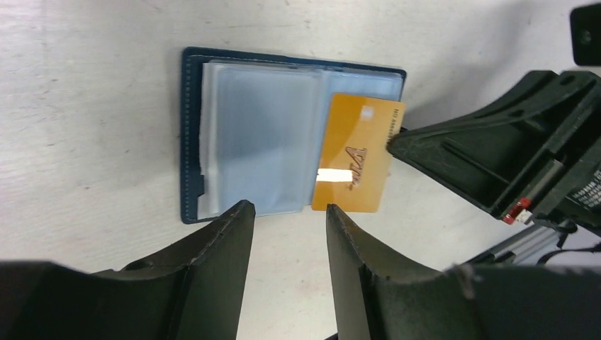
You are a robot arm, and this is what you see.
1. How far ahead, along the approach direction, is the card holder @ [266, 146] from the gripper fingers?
Close to 49 mm.
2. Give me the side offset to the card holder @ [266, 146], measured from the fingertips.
It comes to 15 mm left.
